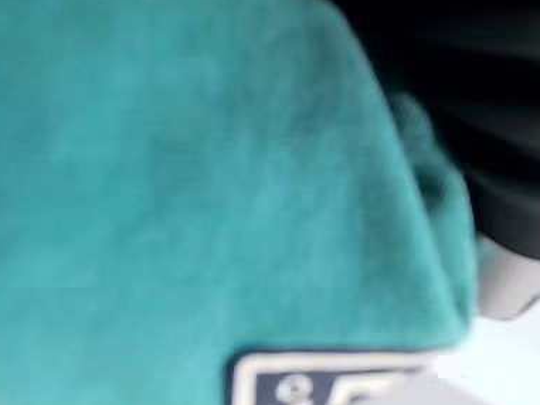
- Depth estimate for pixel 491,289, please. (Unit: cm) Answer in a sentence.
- The z-distance from the camera to pixel 491,289 is 9.4 centimeters.
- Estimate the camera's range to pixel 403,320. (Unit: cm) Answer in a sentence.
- Pixel 403,320 is at a depth of 6.5 centimeters.
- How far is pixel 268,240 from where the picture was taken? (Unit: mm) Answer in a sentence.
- From the lens, pixel 268,240 is about 59 millimeters away.
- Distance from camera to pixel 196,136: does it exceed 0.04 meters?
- Yes.
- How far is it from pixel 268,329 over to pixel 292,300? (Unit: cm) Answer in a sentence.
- distance from pixel 268,329 to pixel 292,300 is roughly 0.5 centimeters
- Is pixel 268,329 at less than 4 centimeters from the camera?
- No.
